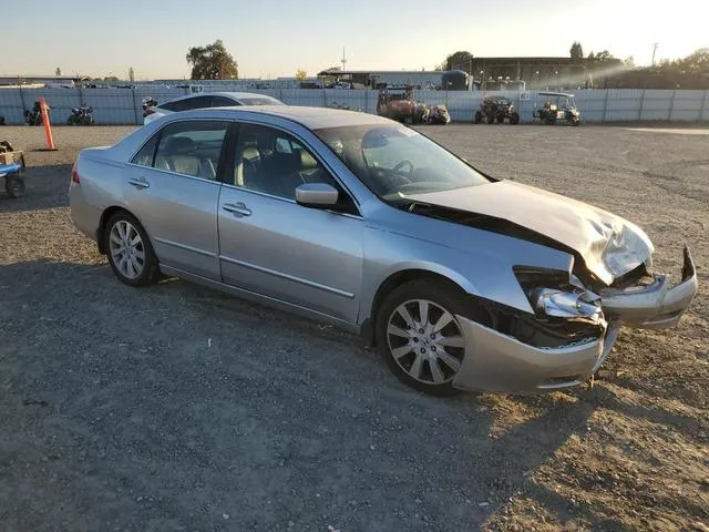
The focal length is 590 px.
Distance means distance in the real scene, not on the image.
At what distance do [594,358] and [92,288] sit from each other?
4.37m

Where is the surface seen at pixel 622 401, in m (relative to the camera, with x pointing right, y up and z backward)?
(1.67, -0.85, -3.67)

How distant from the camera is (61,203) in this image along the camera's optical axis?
9.30 m

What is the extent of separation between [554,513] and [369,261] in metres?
1.78

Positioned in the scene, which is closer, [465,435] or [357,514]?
[357,514]

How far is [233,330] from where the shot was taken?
4.59 m

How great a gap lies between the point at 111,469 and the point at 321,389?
132 centimetres

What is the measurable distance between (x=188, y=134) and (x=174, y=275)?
1.22 meters

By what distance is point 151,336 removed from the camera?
4.49 meters

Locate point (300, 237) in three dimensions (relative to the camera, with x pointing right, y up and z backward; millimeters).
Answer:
(-372, 196, -4055)

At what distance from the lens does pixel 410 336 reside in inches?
145

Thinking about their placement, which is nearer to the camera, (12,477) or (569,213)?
(12,477)

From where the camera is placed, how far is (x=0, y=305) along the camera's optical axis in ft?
16.5

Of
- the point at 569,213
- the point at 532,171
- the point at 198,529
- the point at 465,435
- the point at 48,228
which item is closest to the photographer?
the point at 198,529

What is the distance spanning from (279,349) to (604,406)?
221 centimetres

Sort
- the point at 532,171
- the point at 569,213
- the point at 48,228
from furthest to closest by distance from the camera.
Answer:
the point at 532,171 > the point at 48,228 > the point at 569,213

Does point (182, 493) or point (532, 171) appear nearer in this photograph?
point (182, 493)

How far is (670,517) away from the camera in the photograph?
271 centimetres

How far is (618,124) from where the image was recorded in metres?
37.1

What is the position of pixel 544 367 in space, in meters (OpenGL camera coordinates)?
(1.05, -0.56, -3.22)

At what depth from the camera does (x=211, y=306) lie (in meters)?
5.07

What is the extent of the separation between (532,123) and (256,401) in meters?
36.4

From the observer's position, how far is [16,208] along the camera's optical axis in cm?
888
